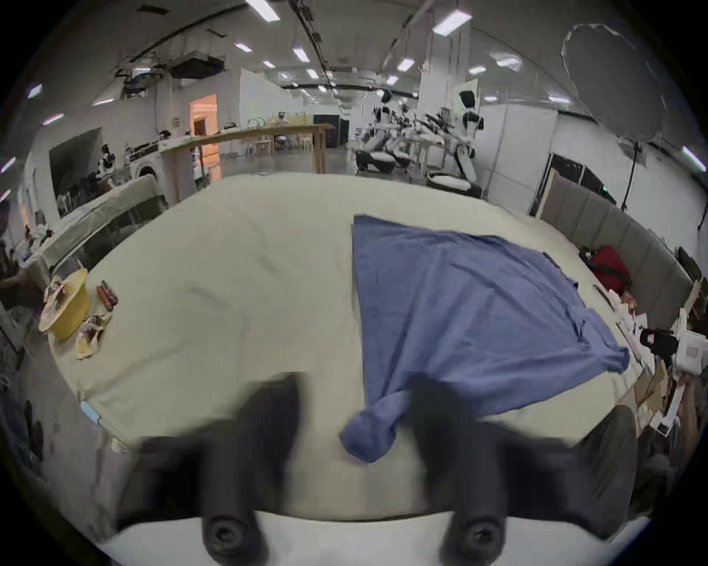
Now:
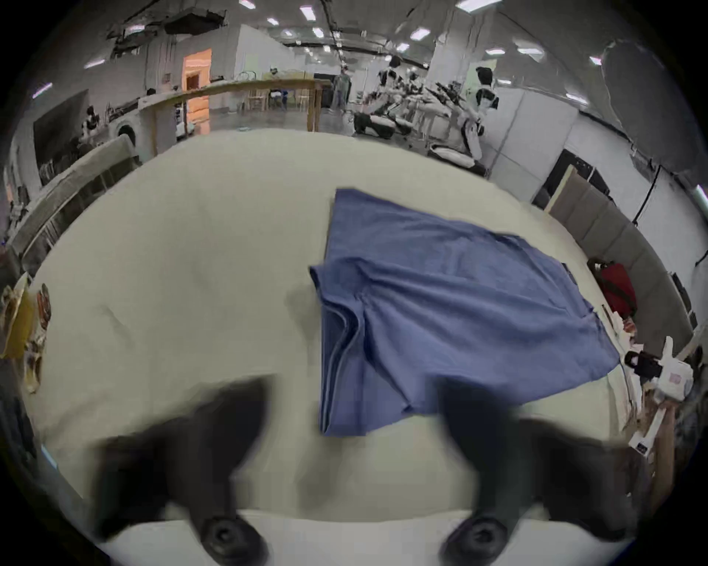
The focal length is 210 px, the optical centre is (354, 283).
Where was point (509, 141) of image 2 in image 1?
[500, 158]
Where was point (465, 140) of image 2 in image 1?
[459, 164]
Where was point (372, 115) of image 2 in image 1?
[372, 152]
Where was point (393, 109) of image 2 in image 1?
[391, 143]
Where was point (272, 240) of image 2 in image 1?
[321, 247]
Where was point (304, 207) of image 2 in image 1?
[337, 228]
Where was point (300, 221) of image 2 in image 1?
[337, 236]
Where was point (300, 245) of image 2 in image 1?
[341, 249]
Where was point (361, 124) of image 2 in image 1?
[363, 162]
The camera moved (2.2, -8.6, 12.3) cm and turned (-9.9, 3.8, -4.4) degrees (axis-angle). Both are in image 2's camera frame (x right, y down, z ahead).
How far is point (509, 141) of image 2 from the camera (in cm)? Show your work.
In image 1: (500, 158)
Lens distortion: too large to triangulate
Estimated depth ≈ 202.3 cm
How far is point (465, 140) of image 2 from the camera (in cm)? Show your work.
In image 1: (459, 164)
Lens distortion: too large to triangulate
Estimated depth ≈ 184.5 cm
